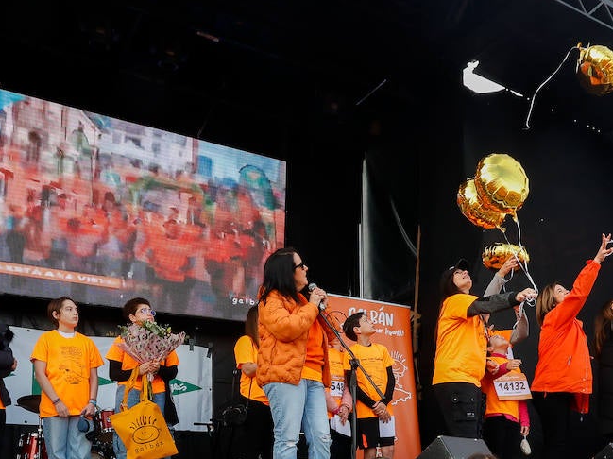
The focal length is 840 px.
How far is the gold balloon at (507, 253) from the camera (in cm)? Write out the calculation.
Edge pixels: (481, 260), (526, 251)
Actual size ~ 39.4 cm
Size in pixels = sqrt((526 - 481)**2 + (260 - 251)**2) = 46 px
Distance from the camera = focal length * actual size / size in pixels = 840 * 39.4 / 46 = 719.5 cm
